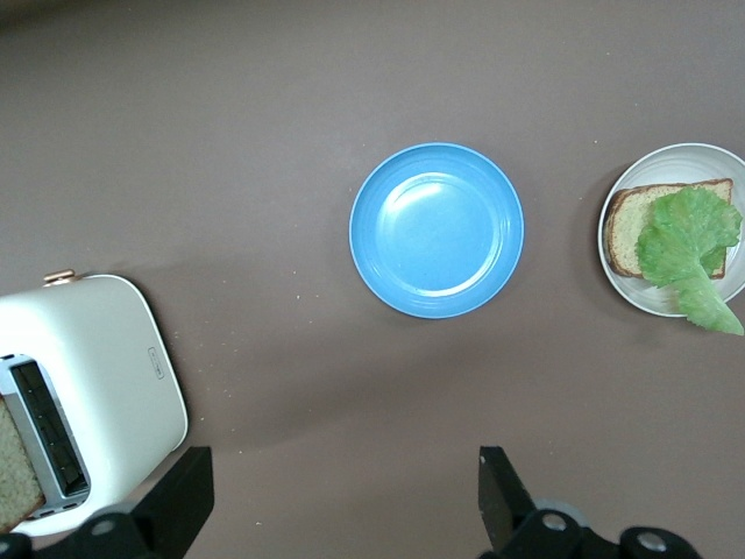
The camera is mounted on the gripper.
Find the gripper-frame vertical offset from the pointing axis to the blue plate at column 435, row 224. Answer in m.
up: 0.10 m

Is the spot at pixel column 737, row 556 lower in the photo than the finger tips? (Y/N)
Y

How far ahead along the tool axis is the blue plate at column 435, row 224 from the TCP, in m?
0.37 m

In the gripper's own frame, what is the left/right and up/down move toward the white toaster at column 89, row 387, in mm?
left: 248 mm, then down: 51 mm

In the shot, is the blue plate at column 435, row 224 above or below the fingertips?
above

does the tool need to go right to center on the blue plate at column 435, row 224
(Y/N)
Y

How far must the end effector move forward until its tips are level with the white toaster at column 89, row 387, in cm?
23 cm

